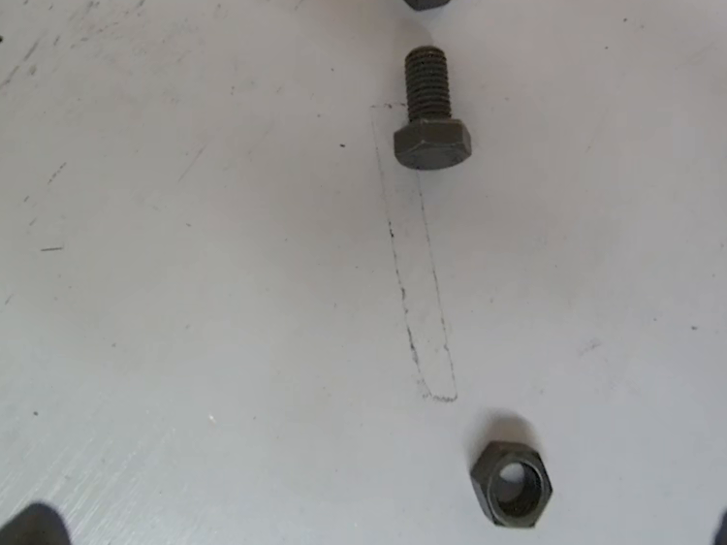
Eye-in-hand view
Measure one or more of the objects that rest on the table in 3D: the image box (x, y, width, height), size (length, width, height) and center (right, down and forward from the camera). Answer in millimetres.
1. black bolt: [394, 46, 77, 124]; [34, 21, 22]; [19, -49, 196] mm

